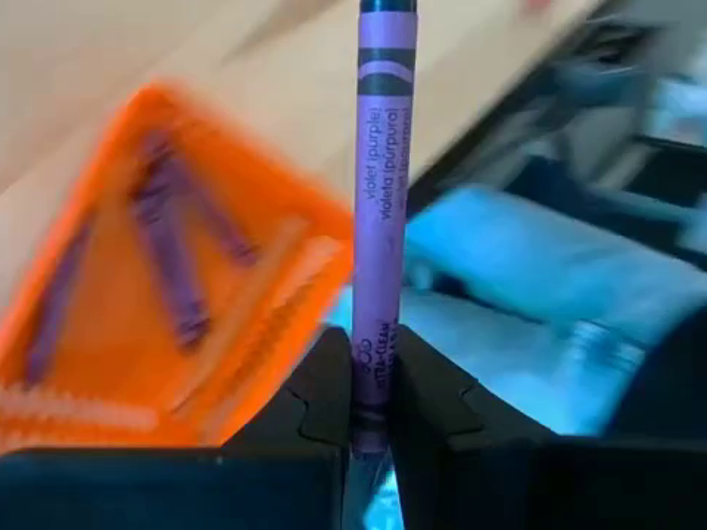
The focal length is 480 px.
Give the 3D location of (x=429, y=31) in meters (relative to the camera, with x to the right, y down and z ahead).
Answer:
(0.040, -0.123, 0.255)

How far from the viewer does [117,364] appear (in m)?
0.225

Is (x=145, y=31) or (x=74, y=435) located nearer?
(x=145, y=31)

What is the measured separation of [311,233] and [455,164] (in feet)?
0.398

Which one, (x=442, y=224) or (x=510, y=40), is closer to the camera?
(x=510, y=40)

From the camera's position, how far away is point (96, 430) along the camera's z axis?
0.214 m

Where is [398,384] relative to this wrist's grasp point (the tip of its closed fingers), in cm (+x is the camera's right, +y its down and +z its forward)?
(0.5, 0.0, -3.0)

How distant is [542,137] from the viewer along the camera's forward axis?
0.321 meters

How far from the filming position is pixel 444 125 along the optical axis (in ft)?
0.956

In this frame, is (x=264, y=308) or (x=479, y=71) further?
(x=479, y=71)

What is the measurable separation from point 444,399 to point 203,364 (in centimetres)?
20.2

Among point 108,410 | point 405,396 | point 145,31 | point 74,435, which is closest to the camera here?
point 405,396

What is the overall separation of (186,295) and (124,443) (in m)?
0.077

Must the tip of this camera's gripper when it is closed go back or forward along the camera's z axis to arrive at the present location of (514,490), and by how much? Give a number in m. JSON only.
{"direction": "back", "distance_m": 0.067}

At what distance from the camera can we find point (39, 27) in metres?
0.155

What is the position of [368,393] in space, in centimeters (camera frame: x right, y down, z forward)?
(0.3, 2.3, 8.6)

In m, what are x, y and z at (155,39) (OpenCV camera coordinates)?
(-0.076, -0.087, 0.179)

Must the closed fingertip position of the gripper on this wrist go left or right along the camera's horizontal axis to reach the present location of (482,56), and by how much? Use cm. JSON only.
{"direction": "right", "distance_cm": 7.3}

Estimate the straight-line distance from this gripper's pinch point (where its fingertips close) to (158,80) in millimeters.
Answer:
145

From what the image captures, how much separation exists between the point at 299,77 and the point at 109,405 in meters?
0.184

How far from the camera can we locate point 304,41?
0.707ft

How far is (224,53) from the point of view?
196 mm

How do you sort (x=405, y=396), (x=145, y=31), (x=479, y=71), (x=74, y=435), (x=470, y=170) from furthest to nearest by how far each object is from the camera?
(x=470, y=170), (x=479, y=71), (x=74, y=435), (x=145, y=31), (x=405, y=396)

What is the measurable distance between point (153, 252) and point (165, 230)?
0.47 inches

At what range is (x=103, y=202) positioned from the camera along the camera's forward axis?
7.46 inches

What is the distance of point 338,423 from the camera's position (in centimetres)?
6.4

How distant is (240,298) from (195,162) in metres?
0.075
